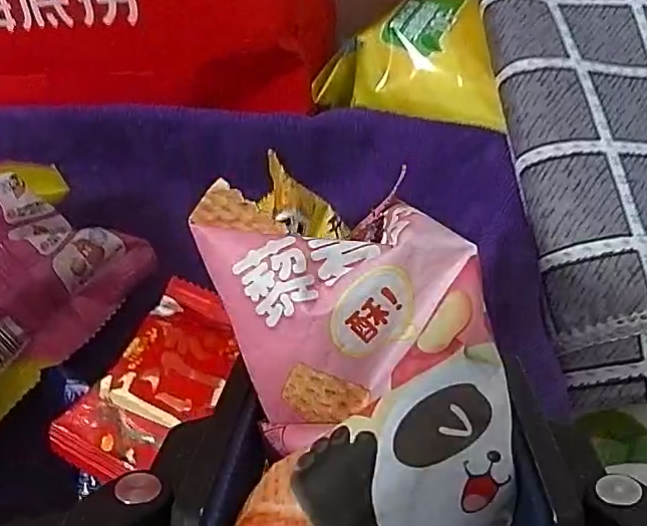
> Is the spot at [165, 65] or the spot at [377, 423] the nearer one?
The spot at [377, 423], I think.
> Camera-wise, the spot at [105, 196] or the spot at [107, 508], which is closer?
Closer: the spot at [107, 508]
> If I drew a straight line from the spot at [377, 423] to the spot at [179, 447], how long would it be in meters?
Somewhere around 0.030 m.
